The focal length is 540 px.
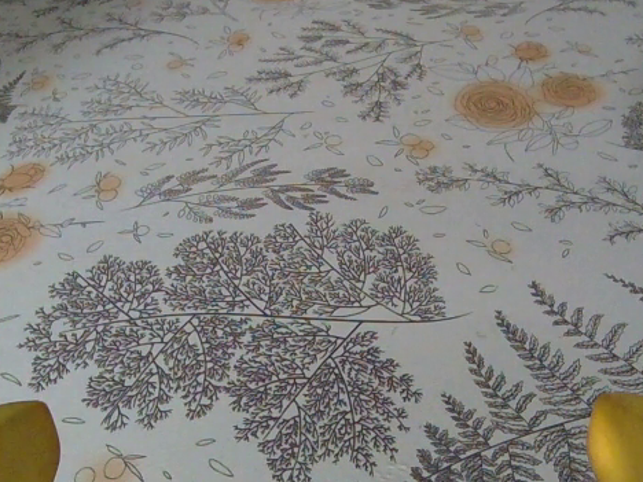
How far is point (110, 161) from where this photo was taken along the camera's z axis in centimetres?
25.8

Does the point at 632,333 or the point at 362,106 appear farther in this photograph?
the point at 362,106

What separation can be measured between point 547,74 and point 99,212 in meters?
0.240

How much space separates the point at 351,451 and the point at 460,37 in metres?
0.247

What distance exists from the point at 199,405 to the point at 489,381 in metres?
0.097

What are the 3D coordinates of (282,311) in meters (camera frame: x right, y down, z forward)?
(-0.015, 0.026, 0.201)

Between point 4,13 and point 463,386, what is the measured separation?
381 millimetres

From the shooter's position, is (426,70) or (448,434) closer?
(448,434)

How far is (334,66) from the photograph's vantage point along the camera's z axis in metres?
0.300

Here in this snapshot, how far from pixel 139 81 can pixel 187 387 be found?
191 mm

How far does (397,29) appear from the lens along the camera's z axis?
0.322m

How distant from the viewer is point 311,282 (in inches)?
8.21

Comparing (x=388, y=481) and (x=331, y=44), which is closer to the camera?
(x=388, y=481)

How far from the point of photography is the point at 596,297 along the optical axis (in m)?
0.199

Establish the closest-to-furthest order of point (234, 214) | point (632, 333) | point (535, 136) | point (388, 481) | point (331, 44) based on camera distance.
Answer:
point (388, 481), point (632, 333), point (234, 214), point (535, 136), point (331, 44)

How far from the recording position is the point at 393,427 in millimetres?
172

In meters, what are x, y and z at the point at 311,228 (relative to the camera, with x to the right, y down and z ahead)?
(-0.004, -0.005, 0.226)

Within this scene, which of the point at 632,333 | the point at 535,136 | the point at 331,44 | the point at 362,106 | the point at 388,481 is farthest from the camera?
the point at 331,44

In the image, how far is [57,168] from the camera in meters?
0.256

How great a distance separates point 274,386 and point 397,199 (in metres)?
0.097

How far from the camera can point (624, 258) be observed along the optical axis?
20.9 cm

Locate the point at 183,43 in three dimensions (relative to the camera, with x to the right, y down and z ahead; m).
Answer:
(-0.085, -0.121, 0.323)

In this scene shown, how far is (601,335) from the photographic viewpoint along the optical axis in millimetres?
189
